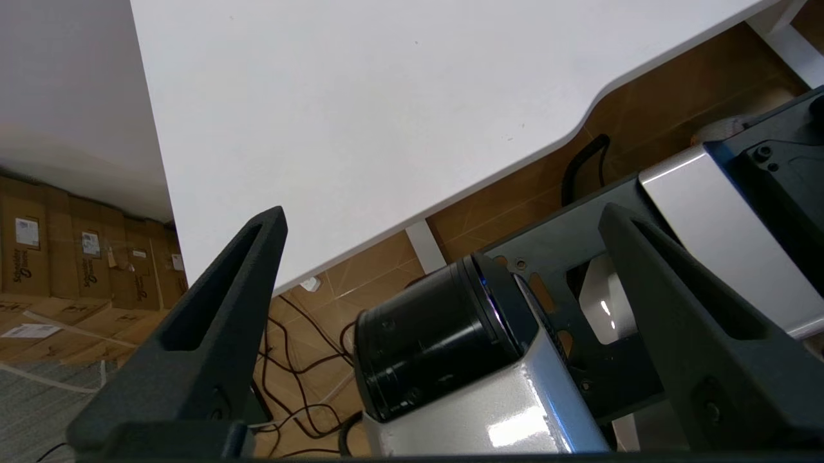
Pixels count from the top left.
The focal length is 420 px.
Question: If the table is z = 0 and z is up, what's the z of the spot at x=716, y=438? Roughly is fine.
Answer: Its height is 24 cm.

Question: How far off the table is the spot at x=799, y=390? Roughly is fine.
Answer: It's 26 cm up.

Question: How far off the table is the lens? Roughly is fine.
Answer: The camera is at 34 cm.

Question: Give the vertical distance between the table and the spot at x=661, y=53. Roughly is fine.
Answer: It's 0 cm up.

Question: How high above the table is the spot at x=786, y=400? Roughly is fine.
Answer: Its height is 26 cm.

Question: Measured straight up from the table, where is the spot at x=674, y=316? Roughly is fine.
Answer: Its height is 24 cm.

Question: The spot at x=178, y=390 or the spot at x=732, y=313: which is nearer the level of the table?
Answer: The spot at x=732, y=313 is lower.

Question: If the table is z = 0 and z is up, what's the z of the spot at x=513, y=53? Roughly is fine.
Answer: Its height is 0 cm.

